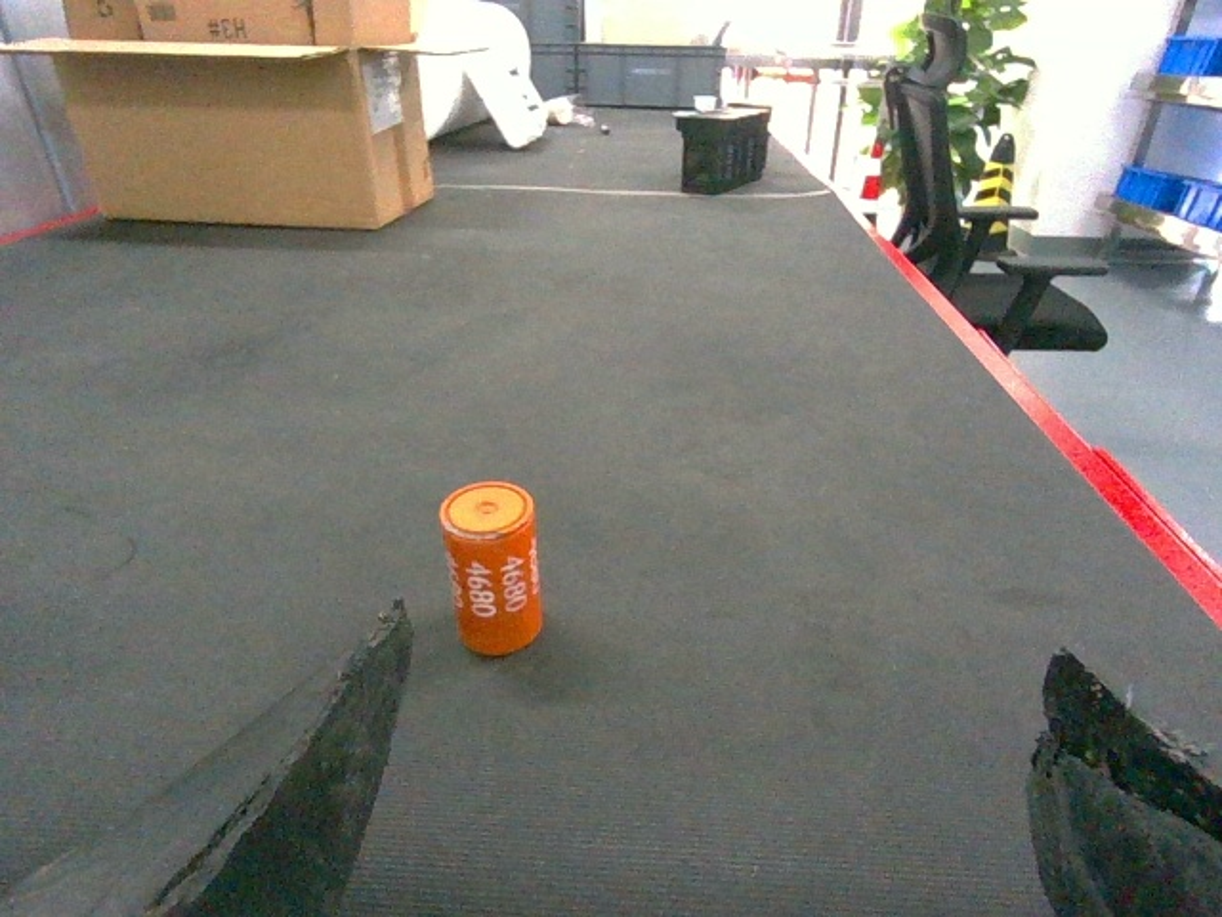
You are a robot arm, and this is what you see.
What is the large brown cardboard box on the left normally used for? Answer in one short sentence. It is normally used for packing, storing or shipping goods.
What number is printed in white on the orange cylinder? 4680
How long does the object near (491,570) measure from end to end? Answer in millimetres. Around 92 millimetres long.
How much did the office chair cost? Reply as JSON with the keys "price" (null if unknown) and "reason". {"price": null, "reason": "The photo doesn't show what the chair cost."}
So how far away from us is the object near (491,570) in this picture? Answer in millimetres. 371 millimetres.
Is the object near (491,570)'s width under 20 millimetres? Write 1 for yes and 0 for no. 0
